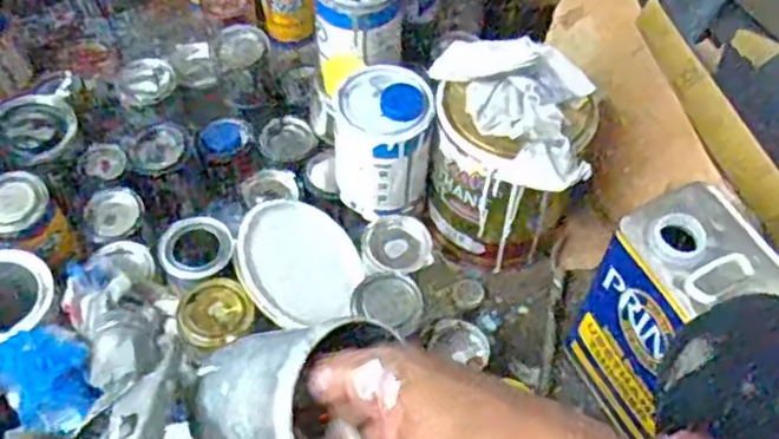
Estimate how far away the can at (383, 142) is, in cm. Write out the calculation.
Edge pixels: (383, 64), (386, 215)
Physical span ≈ 16.5 cm
Span in pixels = sqrt((386 - 383)^2 + (215 - 64)^2) = 151 px
Focal length ≈ 800 px
Distance from the camera = focal length * physical span / span in pixels = 800 * 16.5 / 151 = 87.4 cm
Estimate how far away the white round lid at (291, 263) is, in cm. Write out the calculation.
Edge pixels: (233, 264), (363, 264)
Physical span ≈ 13.5 cm
Span in pixels = 363 - 233 = 130 px
Distance from the camera = focal length * physical span / span in pixels = 800 * 13.5 / 130 = 83.1 cm
